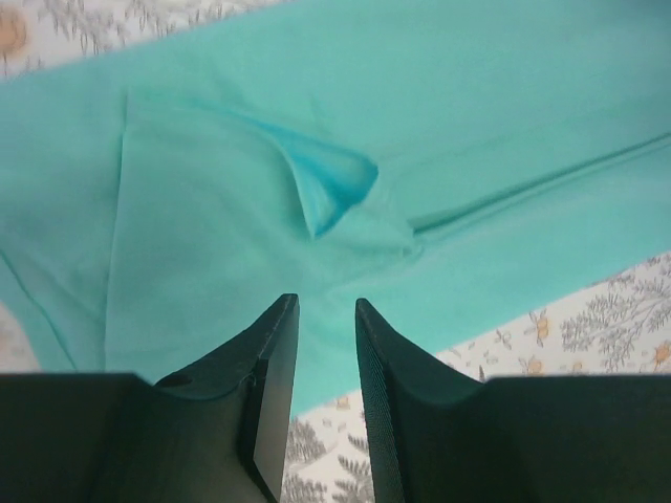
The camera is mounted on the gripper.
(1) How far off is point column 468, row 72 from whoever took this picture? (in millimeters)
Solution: Point column 468, row 72 sits about 252 millimeters away.
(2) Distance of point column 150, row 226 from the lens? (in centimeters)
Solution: Point column 150, row 226 sits about 22.7 centimeters away.
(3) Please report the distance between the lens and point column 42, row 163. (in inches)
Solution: It's about 8.2 inches away.
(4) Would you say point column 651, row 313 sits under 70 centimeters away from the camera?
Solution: Yes.
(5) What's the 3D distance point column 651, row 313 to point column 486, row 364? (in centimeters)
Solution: Straight line: 15.7 centimeters.
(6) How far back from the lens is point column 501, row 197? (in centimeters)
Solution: Estimated at 27.8 centimeters.
